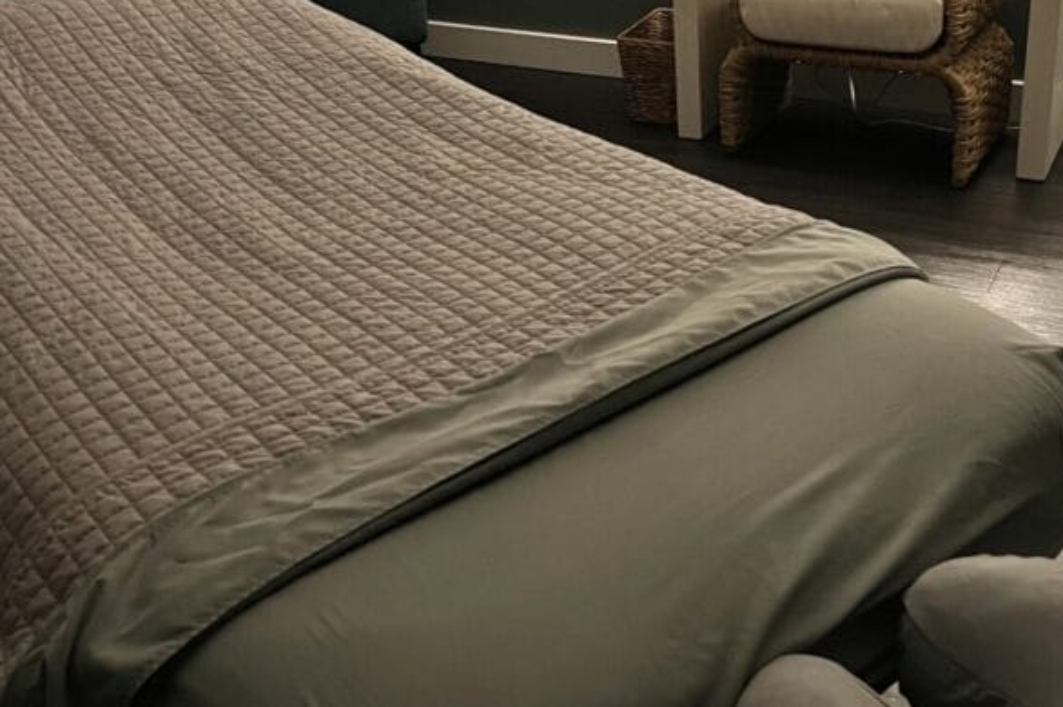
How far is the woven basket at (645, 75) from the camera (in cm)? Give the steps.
Opposite edges: (653, 9), (658, 128)
Real size ≈ 30.0 cm
Size in the image = √((658 - 653)² + (128 - 9)²) = 119 px
Focal length ≈ 1370 px
Depth = focal length × real size / size in the image = 1370 × 30.0 / 119 = 345.4 cm
